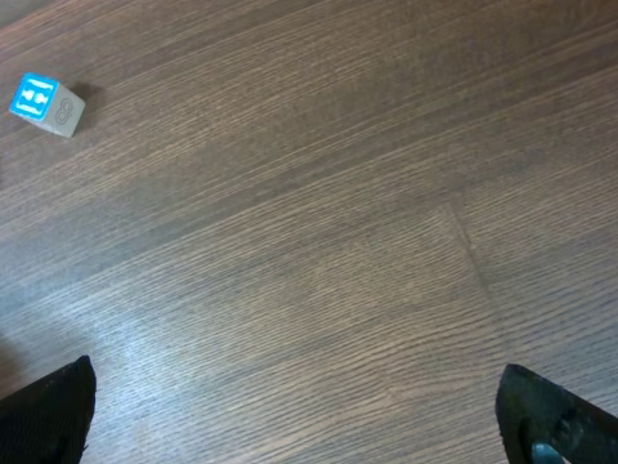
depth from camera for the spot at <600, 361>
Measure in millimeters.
approx. 237 mm
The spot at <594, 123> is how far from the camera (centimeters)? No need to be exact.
approx. 26 cm
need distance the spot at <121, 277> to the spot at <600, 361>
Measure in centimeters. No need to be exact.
approx. 30 cm
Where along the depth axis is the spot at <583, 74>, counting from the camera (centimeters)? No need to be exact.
approx. 27 cm
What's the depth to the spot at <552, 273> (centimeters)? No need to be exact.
approx. 25 cm
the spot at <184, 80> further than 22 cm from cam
yes
